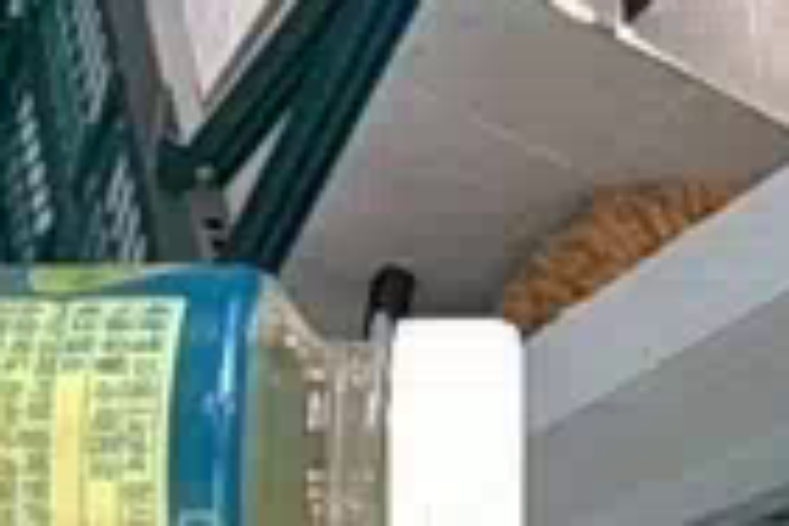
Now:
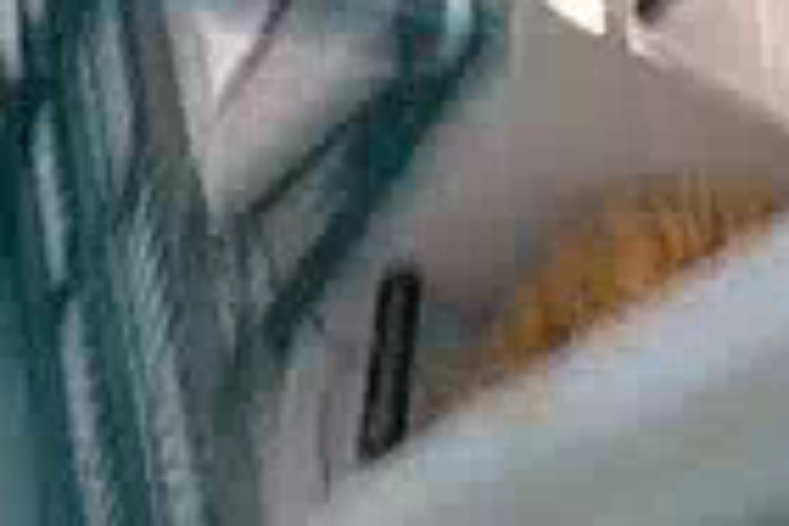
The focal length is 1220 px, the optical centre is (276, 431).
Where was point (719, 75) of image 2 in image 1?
[709, 71]
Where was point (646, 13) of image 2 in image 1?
[633, 13]
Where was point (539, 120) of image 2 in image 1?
[529, 122]
